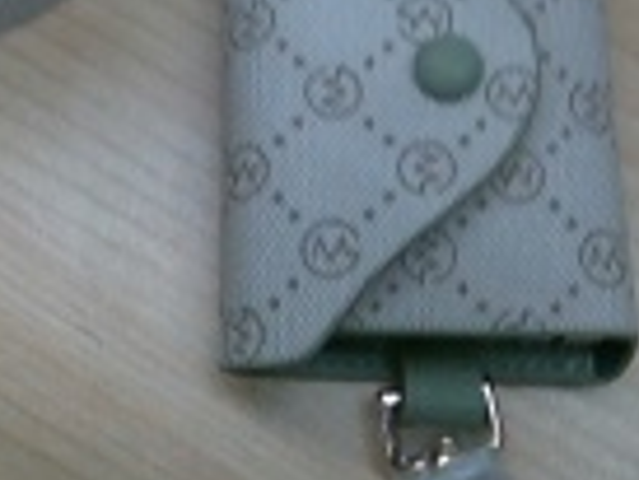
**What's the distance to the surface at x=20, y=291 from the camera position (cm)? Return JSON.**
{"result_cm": 16.6}

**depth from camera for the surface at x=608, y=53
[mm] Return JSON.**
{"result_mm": 169}

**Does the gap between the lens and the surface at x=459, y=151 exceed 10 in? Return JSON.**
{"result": false}

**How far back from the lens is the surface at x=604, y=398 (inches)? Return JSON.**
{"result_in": 6.8}

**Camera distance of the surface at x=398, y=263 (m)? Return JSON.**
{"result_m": 0.151}

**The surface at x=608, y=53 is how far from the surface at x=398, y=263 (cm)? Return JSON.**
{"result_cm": 5.3}

